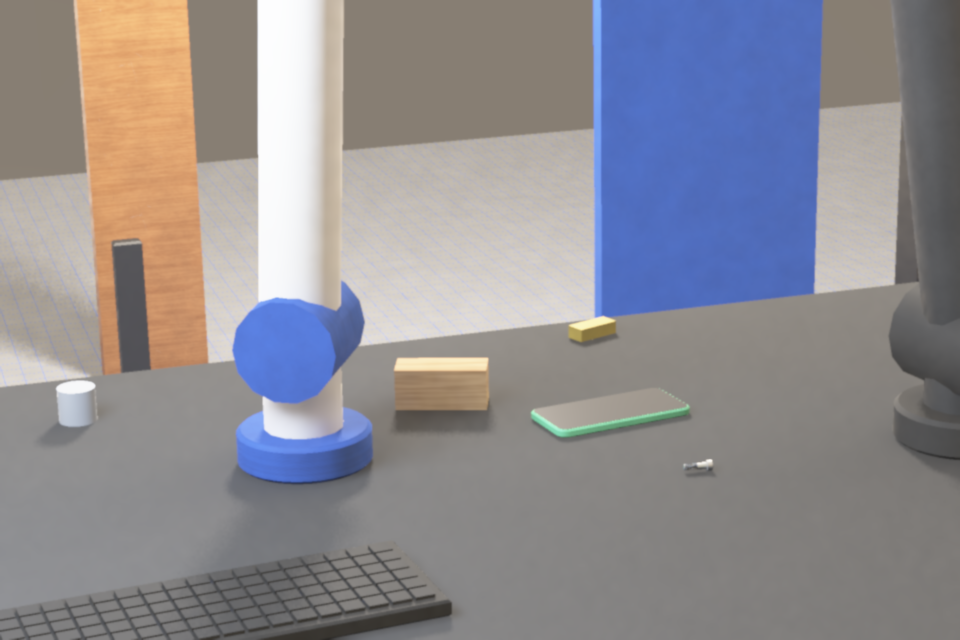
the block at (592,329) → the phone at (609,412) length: 0.26 m.
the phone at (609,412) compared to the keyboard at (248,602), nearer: The keyboard.
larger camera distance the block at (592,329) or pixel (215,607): The block at (592,329).
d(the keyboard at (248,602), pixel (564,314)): 3.34 m.
